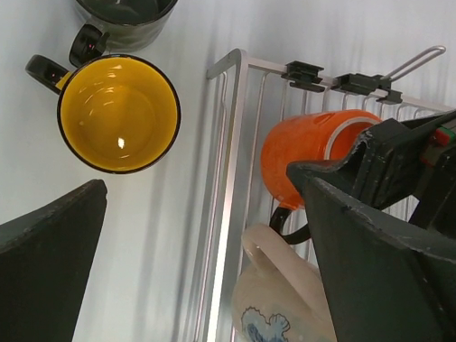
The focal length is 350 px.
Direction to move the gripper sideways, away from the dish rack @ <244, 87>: left.
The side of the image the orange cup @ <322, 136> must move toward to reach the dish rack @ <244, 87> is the left.
